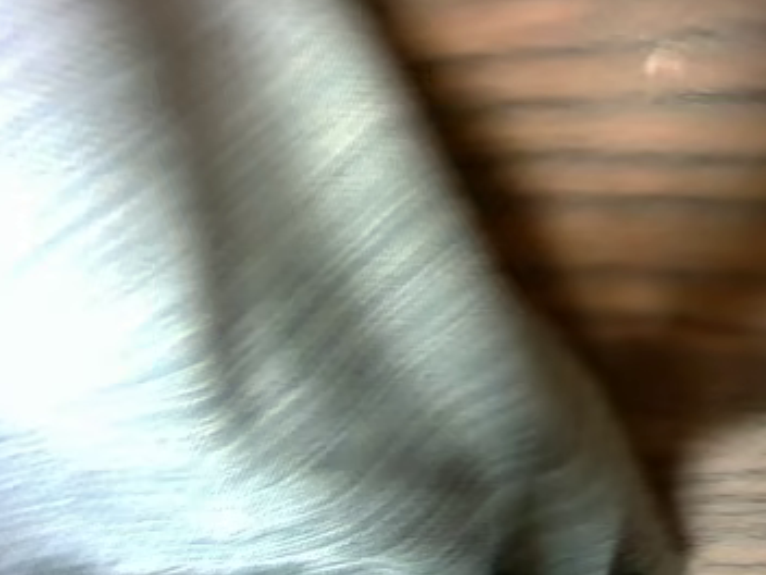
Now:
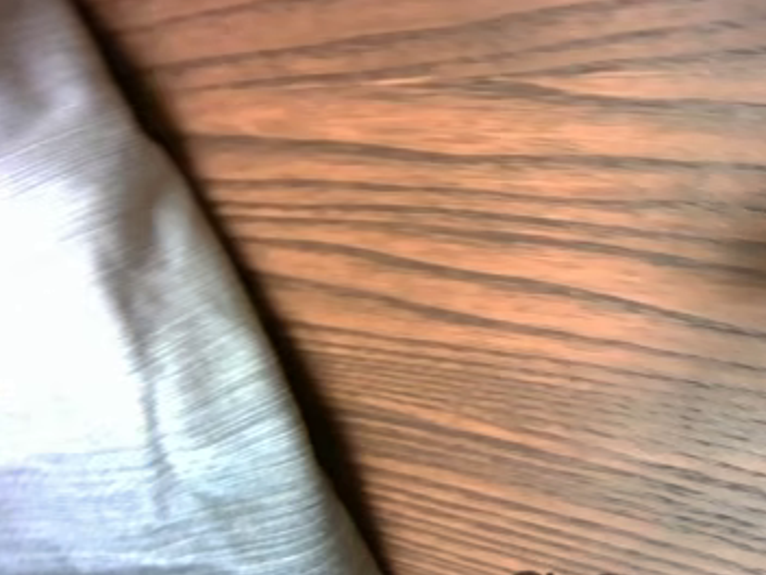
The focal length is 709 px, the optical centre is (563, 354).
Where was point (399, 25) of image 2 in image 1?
out of view
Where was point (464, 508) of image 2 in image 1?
hidden
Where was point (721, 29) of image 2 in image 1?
out of view
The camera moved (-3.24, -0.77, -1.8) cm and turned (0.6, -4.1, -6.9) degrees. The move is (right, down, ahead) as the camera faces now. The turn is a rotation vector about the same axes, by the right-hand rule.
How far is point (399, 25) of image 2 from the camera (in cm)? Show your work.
Match in image 1: out of view, so can't triangulate
Depth ≈ 12.3 cm
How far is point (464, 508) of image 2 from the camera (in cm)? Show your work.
Match in image 1: hidden, so can't triangulate
Depth ≈ 17.0 cm
